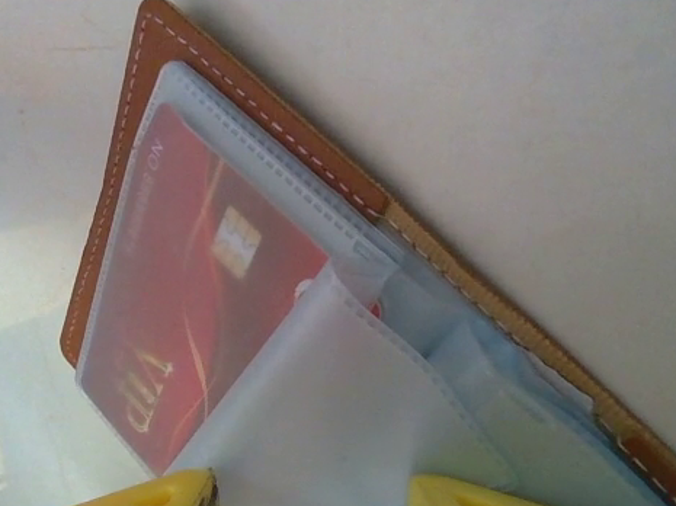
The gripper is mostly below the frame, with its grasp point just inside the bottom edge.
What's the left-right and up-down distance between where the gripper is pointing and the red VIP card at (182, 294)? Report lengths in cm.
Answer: 2.7 cm to the left and 2.1 cm up.
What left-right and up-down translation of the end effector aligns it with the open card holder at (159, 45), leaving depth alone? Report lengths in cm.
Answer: 2.8 cm to the left and 6.6 cm up.
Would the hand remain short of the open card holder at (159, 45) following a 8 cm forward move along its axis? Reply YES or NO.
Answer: NO.
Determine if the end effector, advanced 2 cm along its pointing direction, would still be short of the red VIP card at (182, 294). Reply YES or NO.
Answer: YES.
